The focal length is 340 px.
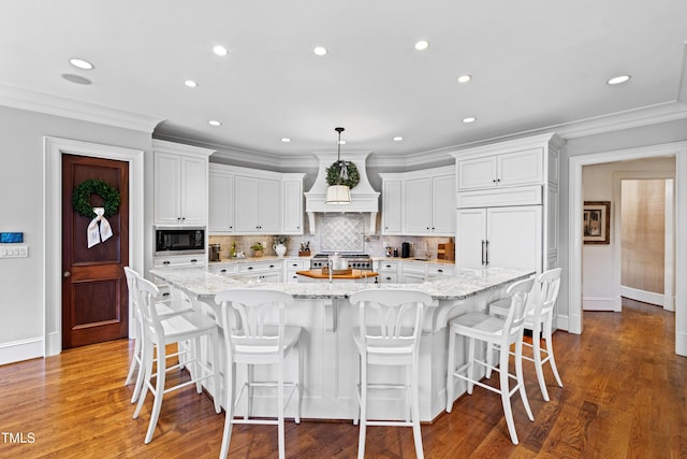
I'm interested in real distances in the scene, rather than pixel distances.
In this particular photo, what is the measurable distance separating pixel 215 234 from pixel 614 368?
5369 millimetres

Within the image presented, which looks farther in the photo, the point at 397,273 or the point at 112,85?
the point at 397,273

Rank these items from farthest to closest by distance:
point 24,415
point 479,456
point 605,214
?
point 605,214 → point 24,415 → point 479,456

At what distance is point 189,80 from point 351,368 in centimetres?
293

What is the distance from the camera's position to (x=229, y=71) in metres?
3.02

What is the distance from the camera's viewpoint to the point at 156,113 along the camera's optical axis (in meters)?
4.07

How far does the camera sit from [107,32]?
7.97 ft

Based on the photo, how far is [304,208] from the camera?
627cm

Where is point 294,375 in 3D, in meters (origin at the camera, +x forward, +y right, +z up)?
(2.47, -0.35, -1.06)

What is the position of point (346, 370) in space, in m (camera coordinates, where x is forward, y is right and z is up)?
(2.47, 0.02, -1.02)

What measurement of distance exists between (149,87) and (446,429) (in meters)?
3.96

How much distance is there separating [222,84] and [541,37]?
272 cm

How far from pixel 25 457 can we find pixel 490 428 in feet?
9.91

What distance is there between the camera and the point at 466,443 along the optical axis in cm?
225

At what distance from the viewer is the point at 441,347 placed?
2.59m

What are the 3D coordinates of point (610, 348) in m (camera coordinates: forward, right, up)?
(3.99, 3.13, -1.40)

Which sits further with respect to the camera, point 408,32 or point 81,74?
point 81,74

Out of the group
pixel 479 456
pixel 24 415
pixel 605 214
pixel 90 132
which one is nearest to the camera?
pixel 479 456

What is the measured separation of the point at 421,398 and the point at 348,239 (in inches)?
166

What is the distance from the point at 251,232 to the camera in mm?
5883

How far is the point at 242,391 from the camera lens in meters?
2.22

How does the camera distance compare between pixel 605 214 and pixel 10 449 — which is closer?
pixel 10 449

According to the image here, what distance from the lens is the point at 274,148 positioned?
5883mm
